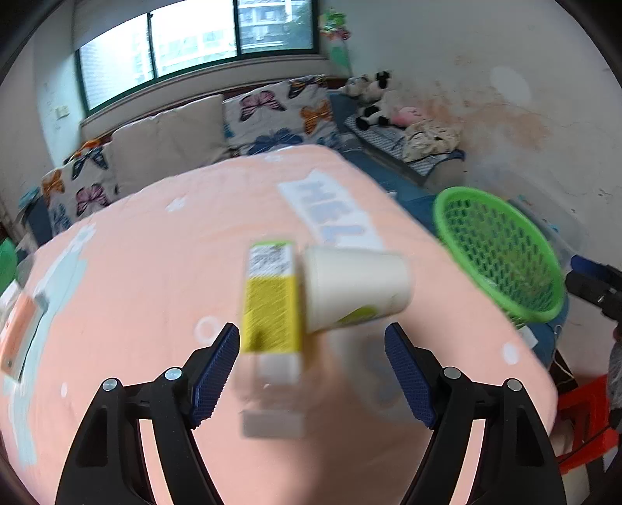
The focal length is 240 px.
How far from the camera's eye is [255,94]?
0.885 meters

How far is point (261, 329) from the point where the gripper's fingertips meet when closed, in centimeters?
3.6

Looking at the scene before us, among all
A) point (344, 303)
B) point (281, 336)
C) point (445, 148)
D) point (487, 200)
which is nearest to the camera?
point (281, 336)

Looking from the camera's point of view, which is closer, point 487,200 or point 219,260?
point 219,260

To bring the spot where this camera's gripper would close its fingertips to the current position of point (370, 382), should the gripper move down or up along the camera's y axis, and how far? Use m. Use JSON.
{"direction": "down", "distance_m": 0.058}

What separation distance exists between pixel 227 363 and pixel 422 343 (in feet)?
0.548

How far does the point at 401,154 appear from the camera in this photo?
0.934 metres

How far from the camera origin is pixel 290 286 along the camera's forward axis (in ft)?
0.556

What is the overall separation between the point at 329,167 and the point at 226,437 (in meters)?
0.436

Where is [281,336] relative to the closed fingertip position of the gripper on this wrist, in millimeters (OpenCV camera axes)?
(-18, 10, 14)

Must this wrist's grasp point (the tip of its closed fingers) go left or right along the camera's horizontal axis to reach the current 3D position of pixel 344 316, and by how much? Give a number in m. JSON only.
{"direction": "right", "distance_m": 0.025}

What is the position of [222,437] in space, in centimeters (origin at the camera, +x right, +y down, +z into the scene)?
(-6.6, 13.1, 13.7)

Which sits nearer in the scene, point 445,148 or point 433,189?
point 445,148

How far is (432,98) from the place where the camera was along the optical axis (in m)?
0.863

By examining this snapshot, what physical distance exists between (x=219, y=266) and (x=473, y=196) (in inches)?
17.01

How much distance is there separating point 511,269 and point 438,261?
279mm

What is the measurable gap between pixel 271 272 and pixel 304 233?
12.6 cm

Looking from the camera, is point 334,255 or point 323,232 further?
point 323,232

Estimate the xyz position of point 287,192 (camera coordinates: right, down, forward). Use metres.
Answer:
(-0.036, -0.112, 0.364)

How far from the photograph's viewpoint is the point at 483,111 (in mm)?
650

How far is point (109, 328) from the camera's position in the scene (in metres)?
0.199

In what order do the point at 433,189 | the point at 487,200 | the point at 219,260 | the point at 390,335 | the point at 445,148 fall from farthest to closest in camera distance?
the point at 433,189
the point at 445,148
the point at 487,200
the point at 219,260
the point at 390,335

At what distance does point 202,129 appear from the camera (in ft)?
2.839

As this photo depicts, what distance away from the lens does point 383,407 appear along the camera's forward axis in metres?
0.153

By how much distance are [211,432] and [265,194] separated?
12.95 inches

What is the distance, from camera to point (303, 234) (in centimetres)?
29.2

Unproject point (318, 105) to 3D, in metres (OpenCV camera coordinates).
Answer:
(0.040, -0.795, 1.014)
